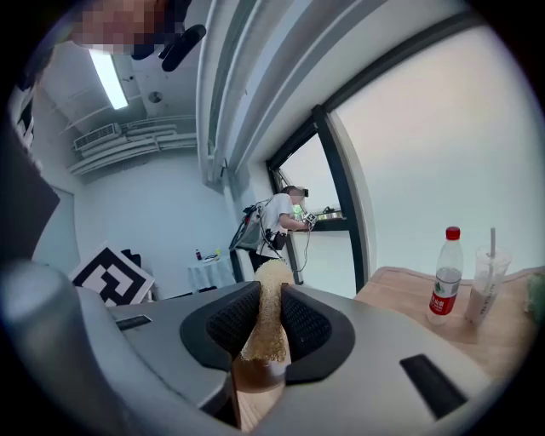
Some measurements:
### i need the depth for point (336, 269)
Give it in inches.
41.2

### Depth estimate for point (373, 122), please. Give it in inches.
21.6

### depth from camera for point (266, 194)
Give it in inches.
59.9

### In terms of distance to the camera, which is greater: point (354, 312) or point (179, 257)?
point (179, 257)

### What distance is point (186, 206) from the camera at? Give it in inches.
76.8

### How far is point (186, 206) to point (347, 169)? Give it in inches.
90.6

